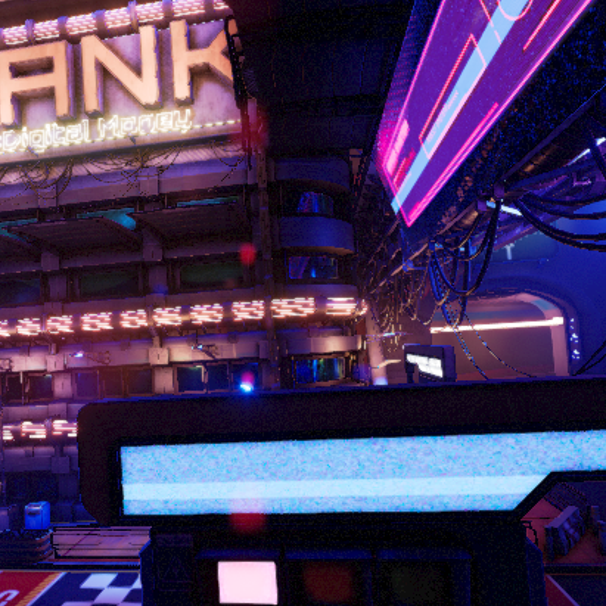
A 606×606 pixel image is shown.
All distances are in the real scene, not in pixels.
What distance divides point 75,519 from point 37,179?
16.0 m

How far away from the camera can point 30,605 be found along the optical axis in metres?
13.6

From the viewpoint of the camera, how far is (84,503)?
10.5 ft

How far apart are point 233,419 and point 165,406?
499mm

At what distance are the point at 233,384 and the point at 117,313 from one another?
6063 millimetres

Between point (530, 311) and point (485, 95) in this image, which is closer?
point (485, 95)

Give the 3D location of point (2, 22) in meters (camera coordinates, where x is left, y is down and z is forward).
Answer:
(16.73, -15.49, 25.08)

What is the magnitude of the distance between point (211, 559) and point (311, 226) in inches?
748

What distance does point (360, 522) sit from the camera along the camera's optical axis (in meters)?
3.18

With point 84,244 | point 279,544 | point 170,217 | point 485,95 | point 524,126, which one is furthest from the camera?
point 84,244

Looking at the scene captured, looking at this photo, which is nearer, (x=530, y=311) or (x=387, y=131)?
(x=387, y=131)

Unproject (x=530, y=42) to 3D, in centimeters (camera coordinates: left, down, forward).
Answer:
(-340, -397, 791)

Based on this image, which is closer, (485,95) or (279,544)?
(279,544)

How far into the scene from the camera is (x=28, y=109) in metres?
20.6

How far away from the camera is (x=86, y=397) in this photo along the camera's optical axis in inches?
830

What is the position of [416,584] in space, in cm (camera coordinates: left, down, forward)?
(-73, 187, 314)

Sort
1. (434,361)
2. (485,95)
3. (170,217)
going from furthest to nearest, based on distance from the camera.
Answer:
(170,217), (434,361), (485,95)

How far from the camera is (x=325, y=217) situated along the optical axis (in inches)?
854

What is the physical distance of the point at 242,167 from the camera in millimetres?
21189

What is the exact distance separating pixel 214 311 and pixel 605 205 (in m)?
36.5

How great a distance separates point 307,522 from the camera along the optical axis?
3.18m

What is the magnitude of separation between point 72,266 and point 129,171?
511 centimetres

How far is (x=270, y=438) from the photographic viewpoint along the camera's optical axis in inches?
127
